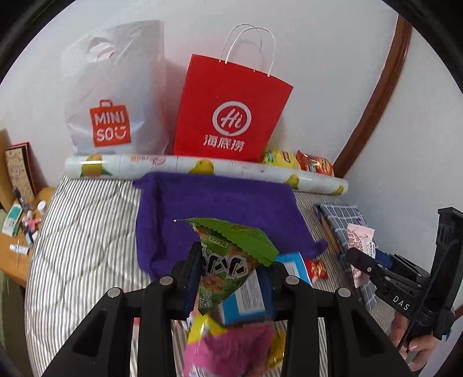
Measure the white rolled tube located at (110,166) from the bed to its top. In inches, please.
approx. 2.6 inches
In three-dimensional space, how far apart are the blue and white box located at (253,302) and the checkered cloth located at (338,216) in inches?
approx. 15.5 inches
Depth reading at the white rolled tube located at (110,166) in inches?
approx. 11.9 inches
